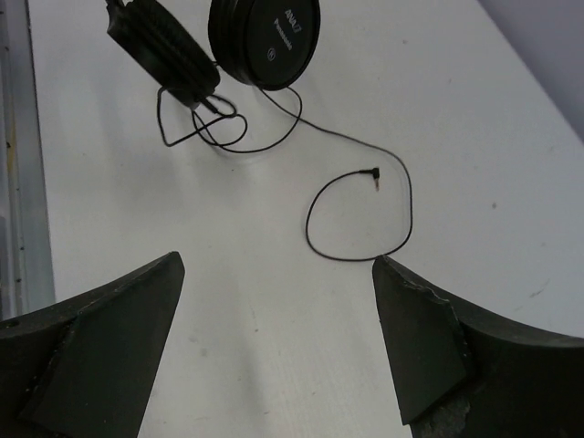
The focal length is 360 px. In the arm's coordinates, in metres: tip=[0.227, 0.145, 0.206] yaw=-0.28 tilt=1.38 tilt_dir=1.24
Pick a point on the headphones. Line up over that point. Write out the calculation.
Headphones: pixel (262, 40)
Where the gripper would land: (229, 340)
Gap right in the image ≈ -0.014 m (as if seen from straight overhead; perspective puts the point's pixel right of the landing spot)
Gap up in the image ≈ 0.138 m
Image right, in the arm's axes = (cos(yaw), sin(yaw)) = (cos(-0.28), sin(-0.28)) = (0.961, -0.276)
Image up, in the arm's axes = (-sin(yaw), cos(yaw)) = (0.276, 0.961)
Move = gap right × image right + gap up × image up = -0.014 × (0.961, -0.276) + 0.138 × (0.276, 0.961) = (0.025, 0.136) m
New position = tip + move = (0.227, 0.145) + (0.025, 0.136) = (0.252, 0.281) m
Length of the move = √(0.025² + 0.136²) = 0.138 m
Lined up before moving (within 0.02 m)? 0.138 ≥ 0.02, so no
